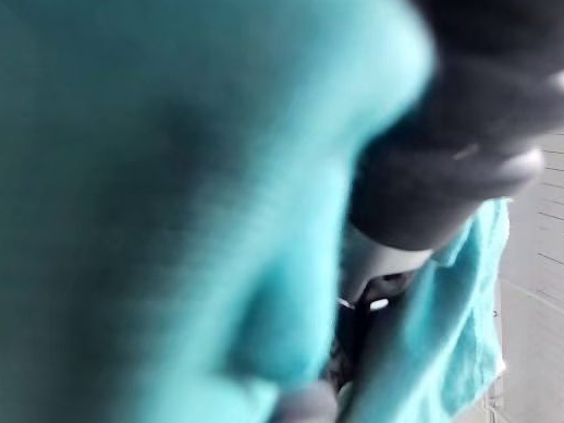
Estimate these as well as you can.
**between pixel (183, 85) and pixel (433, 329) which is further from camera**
pixel (433, 329)

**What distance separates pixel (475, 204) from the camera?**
roughly 2.4 in

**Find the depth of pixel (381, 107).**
roughly 2.0 in

